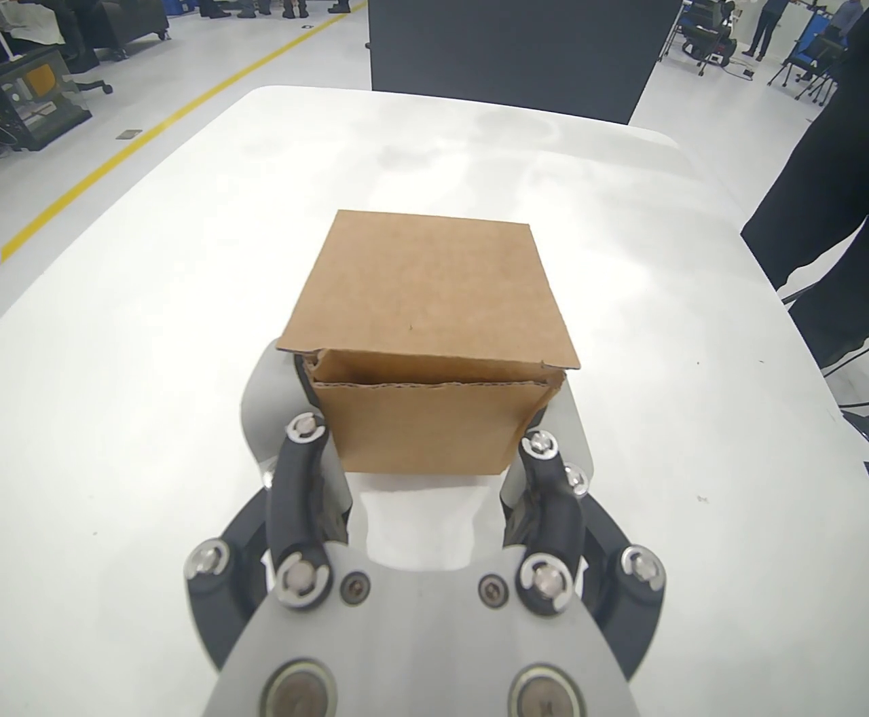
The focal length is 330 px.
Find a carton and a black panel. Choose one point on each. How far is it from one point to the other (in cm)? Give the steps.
Carton: at (428, 299), depth ≈ 9.8 cm
Black panel: at (502, 55), depth ≈ 78.8 cm
Difference in the image plane ≈ 79.9 cm
Depth difference = 78.8 - 9.8 = 69.0 cm
Total distance = √(difference in the image plane² + depth difference²) = √(79.9² + 69.0²) = 105.6 cm
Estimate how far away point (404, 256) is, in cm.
11.2
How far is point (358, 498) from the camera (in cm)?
15.6
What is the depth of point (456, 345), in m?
0.09
